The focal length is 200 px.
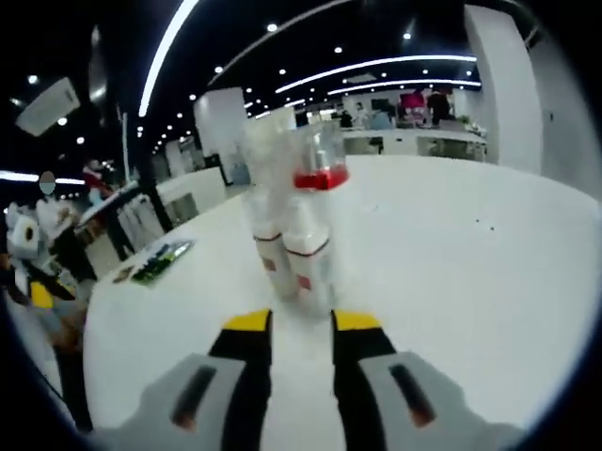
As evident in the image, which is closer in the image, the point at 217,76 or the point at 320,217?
the point at 320,217

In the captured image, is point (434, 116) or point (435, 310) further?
point (434, 116)

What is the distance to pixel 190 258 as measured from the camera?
0.331 m

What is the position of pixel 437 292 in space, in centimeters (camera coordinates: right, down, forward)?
(14.0, 7.2, 16.0)

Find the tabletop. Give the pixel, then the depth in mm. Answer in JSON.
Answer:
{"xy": [451, 282], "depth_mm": 163}

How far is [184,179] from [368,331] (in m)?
2.146

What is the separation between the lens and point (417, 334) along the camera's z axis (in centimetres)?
13.0

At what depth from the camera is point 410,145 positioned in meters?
1.696

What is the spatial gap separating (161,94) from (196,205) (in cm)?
328.4

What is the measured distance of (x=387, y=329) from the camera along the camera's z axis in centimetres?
14.5

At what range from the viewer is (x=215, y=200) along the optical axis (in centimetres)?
194.5

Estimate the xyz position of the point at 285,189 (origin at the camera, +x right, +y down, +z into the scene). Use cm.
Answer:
(-1.5, -3.0, 17.0)

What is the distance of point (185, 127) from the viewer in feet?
13.664

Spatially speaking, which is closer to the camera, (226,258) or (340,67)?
(226,258)

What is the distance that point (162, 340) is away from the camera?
16.2 centimetres

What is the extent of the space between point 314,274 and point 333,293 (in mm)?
45

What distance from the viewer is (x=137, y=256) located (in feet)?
1.294

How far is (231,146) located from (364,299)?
4.659 meters
